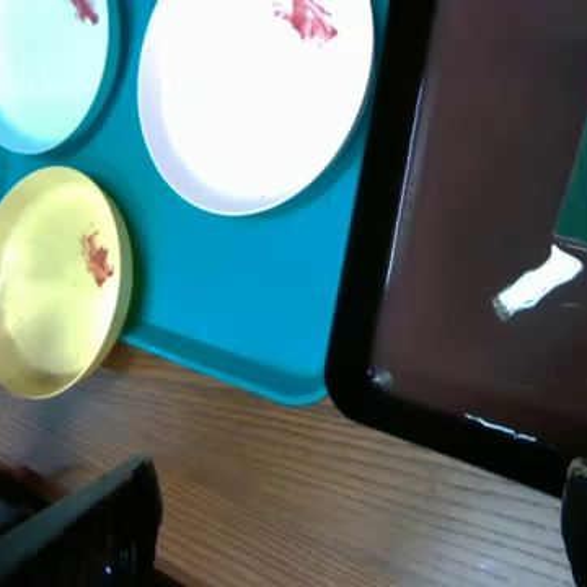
<question>Gripper to the right of the plate located at (54, 255)? (yes/no)</question>
<answer>Yes.</answer>
<question>Compared to the plate located at (54, 255), is the tray located at (230, 312) more to the left or to the right in this photo?</question>
<answer>Right.</answer>
<question>If the gripper moves 20 cm forward, will its fingertips overshoot the plate located at (54, 255)? (yes/no)</question>
<answer>No.</answer>
